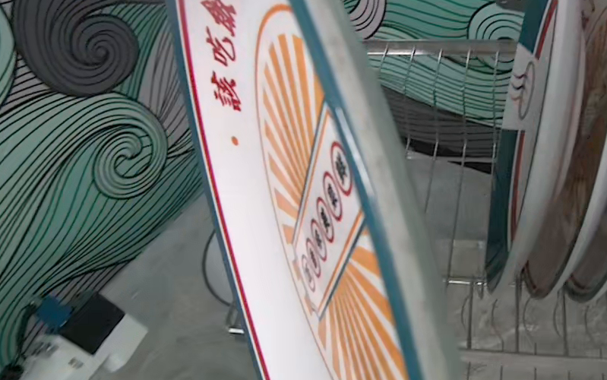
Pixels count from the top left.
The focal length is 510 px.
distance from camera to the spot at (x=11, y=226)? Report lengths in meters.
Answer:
About 0.743 meters
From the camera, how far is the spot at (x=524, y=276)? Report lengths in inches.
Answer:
About 10.5 inches
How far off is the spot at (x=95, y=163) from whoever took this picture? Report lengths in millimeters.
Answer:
About 797 millimeters
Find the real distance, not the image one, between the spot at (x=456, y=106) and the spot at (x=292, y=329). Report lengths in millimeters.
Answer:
About 608 millimeters
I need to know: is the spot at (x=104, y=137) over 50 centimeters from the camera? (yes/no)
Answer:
Yes
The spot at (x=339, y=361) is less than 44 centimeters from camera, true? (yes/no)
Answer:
Yes
